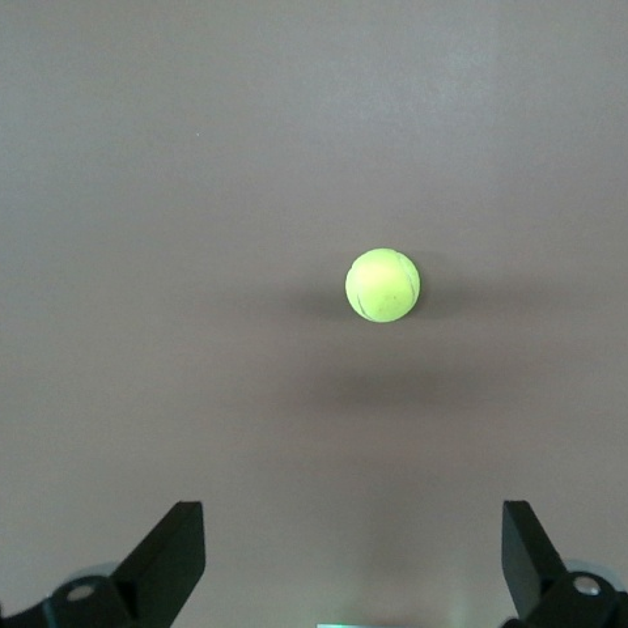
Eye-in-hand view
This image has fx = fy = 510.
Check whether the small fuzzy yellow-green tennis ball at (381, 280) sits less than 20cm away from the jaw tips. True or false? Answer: false
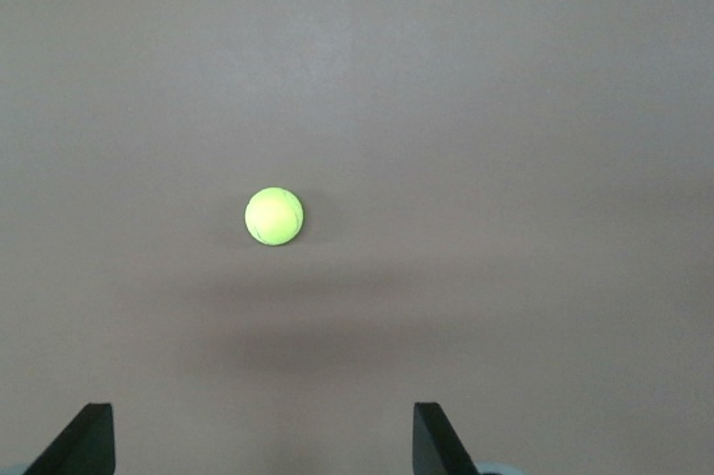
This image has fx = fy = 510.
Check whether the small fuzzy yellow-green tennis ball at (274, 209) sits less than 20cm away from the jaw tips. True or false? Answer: false
